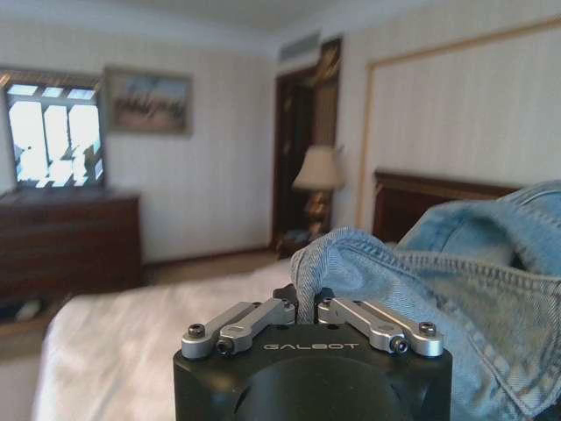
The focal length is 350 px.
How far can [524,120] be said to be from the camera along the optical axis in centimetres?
176.9

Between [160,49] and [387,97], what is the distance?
2.226m

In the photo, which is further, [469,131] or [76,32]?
[76,32]

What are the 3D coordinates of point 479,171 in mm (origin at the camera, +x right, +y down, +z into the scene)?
(1141, -248, 1992)

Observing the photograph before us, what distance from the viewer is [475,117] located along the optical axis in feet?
6.528

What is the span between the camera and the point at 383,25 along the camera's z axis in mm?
2536

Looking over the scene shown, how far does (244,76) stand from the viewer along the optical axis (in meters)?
3.793

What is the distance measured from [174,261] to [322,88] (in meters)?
2.364

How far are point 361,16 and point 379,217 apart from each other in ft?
5.249

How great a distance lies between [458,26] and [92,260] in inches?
125.29

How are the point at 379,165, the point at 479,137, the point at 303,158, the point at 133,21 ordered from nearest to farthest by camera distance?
the point at 479,137 < the point at 379,165 < the point at 133,21 < the point at 303,158

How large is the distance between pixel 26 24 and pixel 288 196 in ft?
9.405

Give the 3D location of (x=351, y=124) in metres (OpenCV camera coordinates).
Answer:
(0.579, -0.749, 2.896)

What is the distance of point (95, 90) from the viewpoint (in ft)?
10.117

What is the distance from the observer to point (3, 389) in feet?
4.172

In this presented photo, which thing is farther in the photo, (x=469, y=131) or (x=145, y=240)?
(x=145, y=240)

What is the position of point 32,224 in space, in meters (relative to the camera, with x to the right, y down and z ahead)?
(-1.940, 0.083, 2.656)

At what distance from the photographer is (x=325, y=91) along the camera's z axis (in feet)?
10.286

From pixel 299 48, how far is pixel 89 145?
2228 mm

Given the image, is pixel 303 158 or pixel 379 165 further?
pixel 303 158

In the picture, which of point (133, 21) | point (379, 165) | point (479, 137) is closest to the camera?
point (479, 137)

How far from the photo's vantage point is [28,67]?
9.282 ft

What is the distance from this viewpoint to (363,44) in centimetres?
272.4
